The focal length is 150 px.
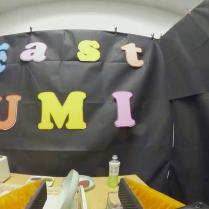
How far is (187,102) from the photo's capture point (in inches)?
38.00

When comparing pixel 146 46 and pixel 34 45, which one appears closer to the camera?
pixel 34 45

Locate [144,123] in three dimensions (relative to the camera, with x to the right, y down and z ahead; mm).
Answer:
(318, 163, 1118)

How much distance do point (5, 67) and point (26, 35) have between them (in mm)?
419

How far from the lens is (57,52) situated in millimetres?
1103

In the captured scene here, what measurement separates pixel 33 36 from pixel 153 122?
133.7 cm

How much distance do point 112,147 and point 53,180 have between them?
0.499 m

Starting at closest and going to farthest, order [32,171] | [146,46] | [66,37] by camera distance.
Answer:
[32,171]
[66,37]
[146,46]

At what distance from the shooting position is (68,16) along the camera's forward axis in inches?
49.91

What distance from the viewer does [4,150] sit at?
32.90 inches

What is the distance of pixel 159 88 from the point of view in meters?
1.192

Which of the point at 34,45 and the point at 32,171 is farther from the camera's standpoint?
the point at 34,45

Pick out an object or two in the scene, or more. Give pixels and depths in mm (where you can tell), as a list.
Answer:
- small clear basket [114, 205]
- green-liquid bottle [113, 172]: 709 mm
- pale green plate [68, 192]

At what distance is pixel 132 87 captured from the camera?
1.152 metres

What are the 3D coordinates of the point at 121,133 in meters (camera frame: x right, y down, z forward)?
(0.124, 0.242, 1.060)

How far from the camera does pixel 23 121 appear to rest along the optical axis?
0.922m

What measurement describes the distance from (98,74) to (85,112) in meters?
0.369

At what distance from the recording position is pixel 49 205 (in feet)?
1.377
